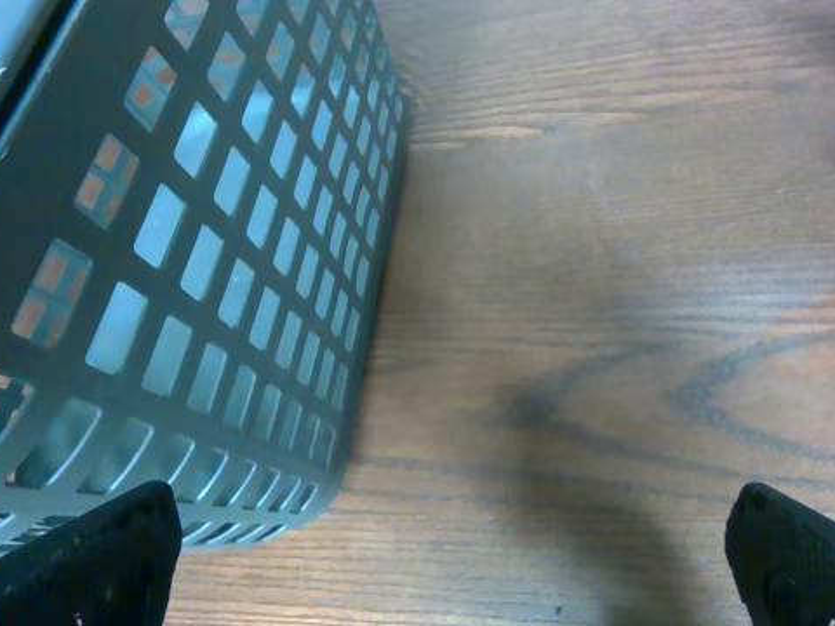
Alignment to the grey basket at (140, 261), two components please: lateral and vertical. left: 9.0cm and up: 1.3cm
distance camera the grey basket about 16.5cm
